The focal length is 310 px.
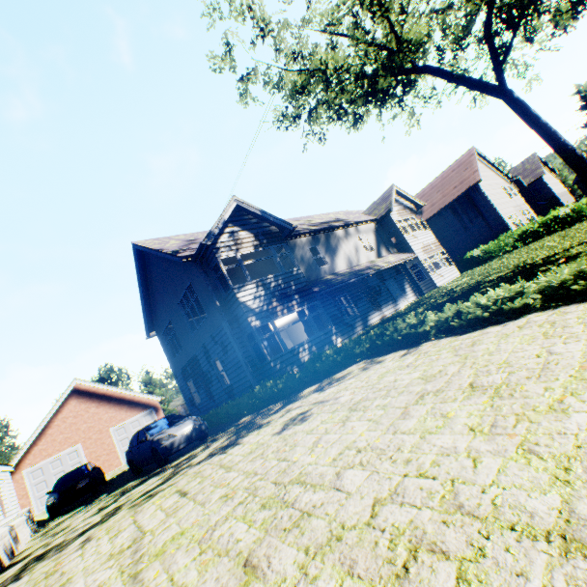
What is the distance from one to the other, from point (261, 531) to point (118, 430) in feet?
90.1

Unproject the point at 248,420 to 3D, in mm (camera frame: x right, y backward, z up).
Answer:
(-1556, -10631, -4347)

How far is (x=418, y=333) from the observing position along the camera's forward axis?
8.77 m

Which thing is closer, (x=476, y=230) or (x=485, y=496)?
(x=485, y=496)

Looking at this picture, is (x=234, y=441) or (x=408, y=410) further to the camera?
(x=234, y=441)

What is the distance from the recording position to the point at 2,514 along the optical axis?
51.0 ft

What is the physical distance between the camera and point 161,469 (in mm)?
10204

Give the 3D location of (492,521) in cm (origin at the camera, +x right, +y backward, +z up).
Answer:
(137, -217, -157)

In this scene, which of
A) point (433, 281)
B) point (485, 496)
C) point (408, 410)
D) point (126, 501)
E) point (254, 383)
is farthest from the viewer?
point (433, 281)

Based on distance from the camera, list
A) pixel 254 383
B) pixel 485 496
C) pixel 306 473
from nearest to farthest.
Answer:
1. pixel 485 496
2. pixel 306 473
3. pixel 254 383

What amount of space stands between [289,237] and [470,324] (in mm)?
11877

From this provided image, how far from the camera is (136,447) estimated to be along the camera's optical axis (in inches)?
489

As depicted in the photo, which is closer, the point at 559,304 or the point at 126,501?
the point at 559,304

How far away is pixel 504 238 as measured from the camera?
85.8 ft

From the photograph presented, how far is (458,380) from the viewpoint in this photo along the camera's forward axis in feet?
15.9

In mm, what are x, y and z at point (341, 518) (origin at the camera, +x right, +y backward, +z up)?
(442, -2923, -2106)

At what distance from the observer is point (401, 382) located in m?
6.03

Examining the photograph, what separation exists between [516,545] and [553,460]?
0.88m

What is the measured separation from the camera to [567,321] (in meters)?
5.18

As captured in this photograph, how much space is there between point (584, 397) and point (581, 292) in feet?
13.4

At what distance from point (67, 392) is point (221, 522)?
26893 mm

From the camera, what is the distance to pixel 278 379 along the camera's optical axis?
1207 centimetres

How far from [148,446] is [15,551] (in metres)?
4.10
